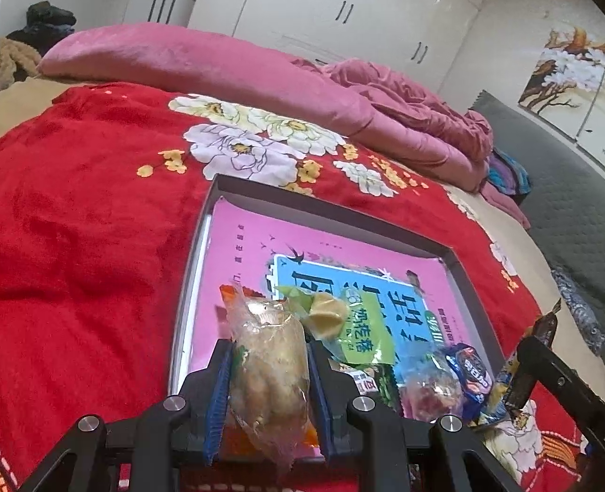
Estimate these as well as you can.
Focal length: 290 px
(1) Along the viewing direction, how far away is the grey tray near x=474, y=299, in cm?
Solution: Somewhere near 29.7 centimeters.
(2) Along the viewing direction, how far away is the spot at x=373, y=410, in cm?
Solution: Somewhere near 7.2 centimeters.
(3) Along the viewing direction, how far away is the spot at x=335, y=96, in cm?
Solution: Somewhere near 61.7 centimeters.
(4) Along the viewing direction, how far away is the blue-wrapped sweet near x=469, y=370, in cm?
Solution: Somewhere near 20.9 centimeters.
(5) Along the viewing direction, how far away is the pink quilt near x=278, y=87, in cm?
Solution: Somewhere near 53.5 centimeters.
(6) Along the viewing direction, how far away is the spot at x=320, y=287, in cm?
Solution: Somewhere near 24.1 centimeters.
